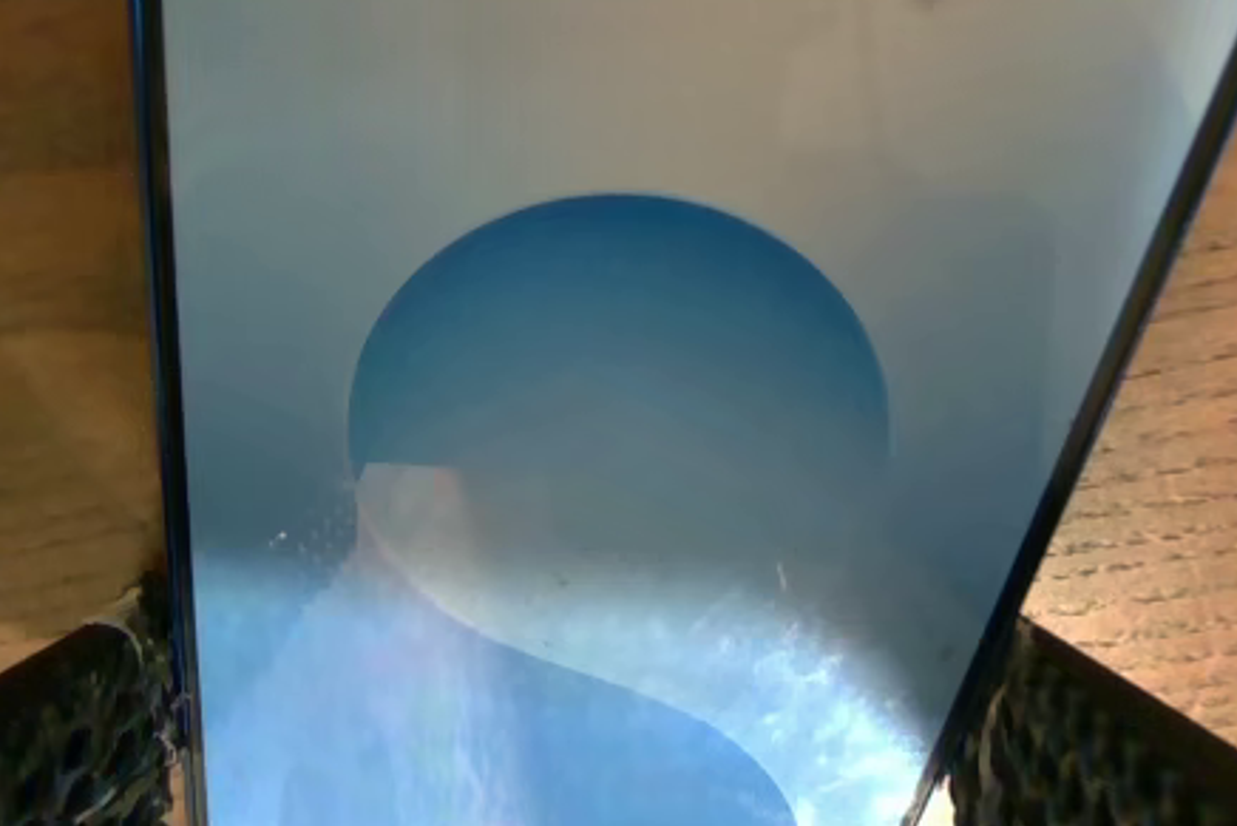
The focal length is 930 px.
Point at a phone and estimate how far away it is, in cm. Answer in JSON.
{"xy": [688, 129], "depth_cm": 6.4}
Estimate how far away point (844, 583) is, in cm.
8.0
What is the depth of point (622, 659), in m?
0.084
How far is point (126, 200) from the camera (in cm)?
7.6
